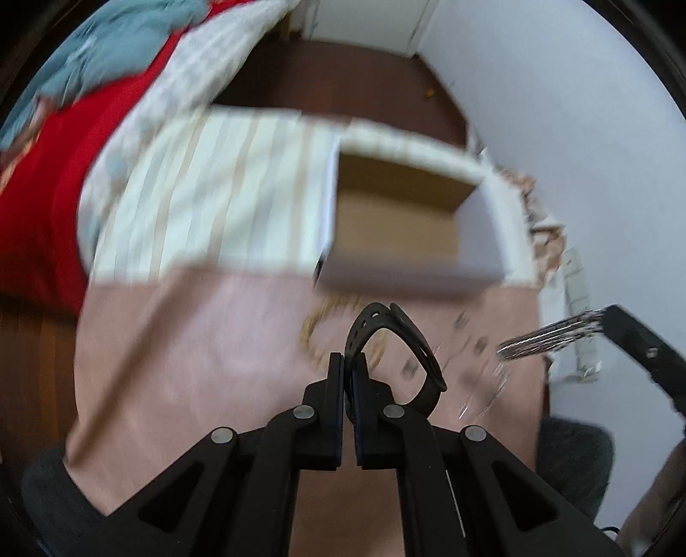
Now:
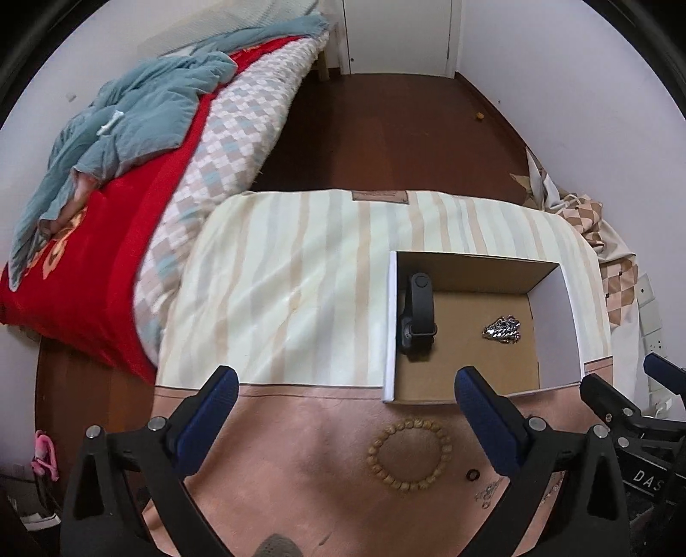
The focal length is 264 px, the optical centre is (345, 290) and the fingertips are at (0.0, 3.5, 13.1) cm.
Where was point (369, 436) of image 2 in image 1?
[301, 317]
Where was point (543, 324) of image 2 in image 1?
[466, 238]
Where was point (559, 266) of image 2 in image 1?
[480, 186]
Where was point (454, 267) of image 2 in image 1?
[387, 175]
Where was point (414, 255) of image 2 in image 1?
[352, 158]
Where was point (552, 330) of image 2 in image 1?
[475, 241]
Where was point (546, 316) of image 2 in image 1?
[469, 230]
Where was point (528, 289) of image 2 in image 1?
[453, 208]
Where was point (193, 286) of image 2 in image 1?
[139, 186]
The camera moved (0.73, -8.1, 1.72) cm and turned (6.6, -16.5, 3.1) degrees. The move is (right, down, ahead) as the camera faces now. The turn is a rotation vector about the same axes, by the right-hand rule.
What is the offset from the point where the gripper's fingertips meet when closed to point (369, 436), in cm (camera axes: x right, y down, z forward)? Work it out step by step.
Same point in image 1: (301, 317)
Lens distortion: too large to triangulate
Depth by eye ≈ 21.2 cm
Right of the camera ≈ 2.3 cm
Down from the camera ≈ 13.3 cm
Offset = (right, down, depth) - fingertips = (2.3, 13.3, 21.2) - (0.0, 3.5, 13.1) = (2.3, 9.8, 8.1) cm
Is that point where the fingertips would close? no
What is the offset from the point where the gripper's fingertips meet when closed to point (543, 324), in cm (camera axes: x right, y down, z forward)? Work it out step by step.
Same point in image 1: (466, 238)
Lens distortion: too large to triangulate
Depth by eye ≈ 22.0 cm
Right of the camera ≈ 21.0 cm
Down from the camera ≈ 3.6 cm
Offset = (right, down, depth) - fingertips = (21.0, 3.6, 22.0) - (0.0, 3.5, 13.1) = (21.0, 0.1, 8.9) cm
Is that point where the fingertips would close? no
